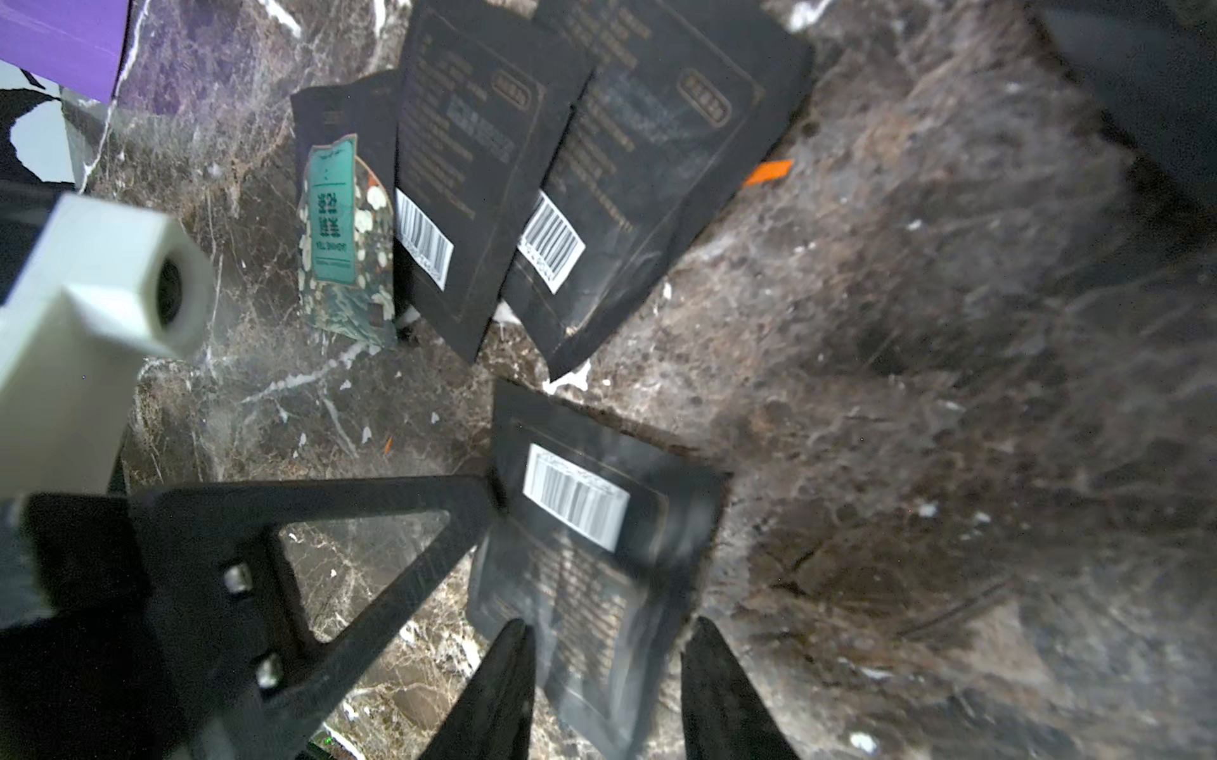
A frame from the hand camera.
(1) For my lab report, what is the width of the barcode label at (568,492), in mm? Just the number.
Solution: 18
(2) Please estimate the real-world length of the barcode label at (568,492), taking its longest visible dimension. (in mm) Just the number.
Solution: 34
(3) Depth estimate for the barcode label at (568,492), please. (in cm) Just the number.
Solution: 12.9
